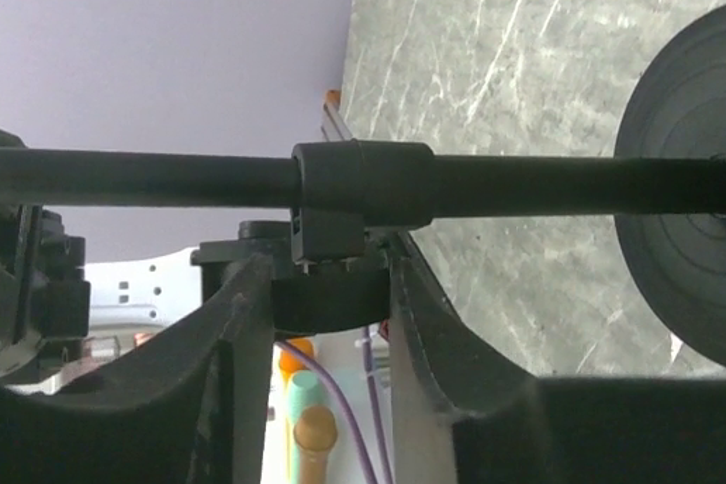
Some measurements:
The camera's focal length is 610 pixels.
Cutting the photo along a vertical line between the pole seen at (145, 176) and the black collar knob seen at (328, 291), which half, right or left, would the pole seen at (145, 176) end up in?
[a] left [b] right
[a] left
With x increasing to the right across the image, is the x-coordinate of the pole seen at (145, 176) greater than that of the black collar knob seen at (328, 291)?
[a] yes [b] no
[b] no
